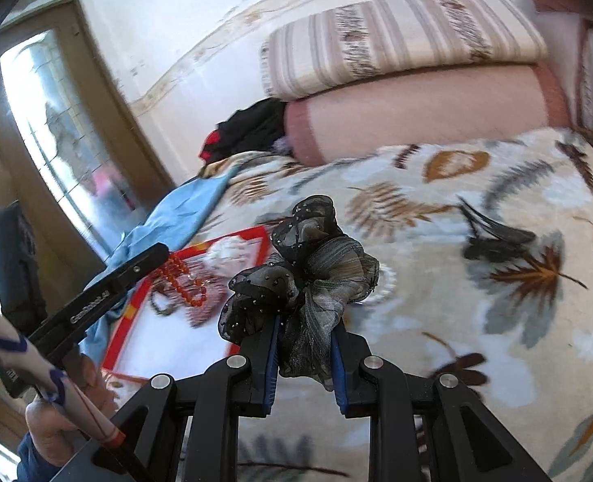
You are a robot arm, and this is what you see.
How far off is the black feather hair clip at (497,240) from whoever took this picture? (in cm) 21.9
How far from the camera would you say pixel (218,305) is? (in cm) 31.1
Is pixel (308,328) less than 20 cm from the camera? yes
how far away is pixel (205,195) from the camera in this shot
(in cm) 68.6
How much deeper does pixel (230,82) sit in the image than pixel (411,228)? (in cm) 55.8
